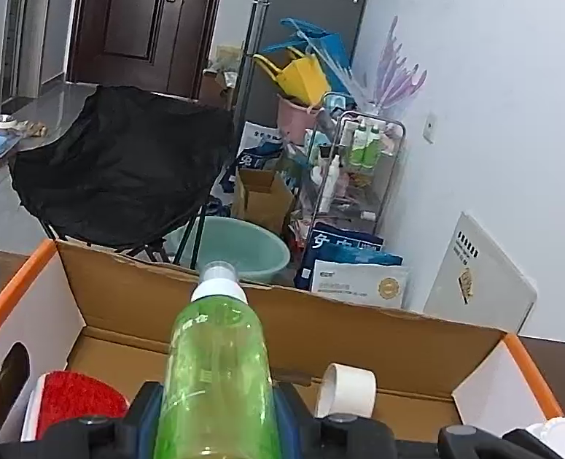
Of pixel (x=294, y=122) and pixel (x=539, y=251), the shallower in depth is pixel (x=539, y=251).
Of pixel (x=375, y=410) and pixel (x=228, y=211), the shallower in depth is pixel (x=375, y=410).
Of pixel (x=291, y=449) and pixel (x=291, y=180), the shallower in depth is pixel (x=291, y=449).
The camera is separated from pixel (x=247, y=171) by 2.4m.
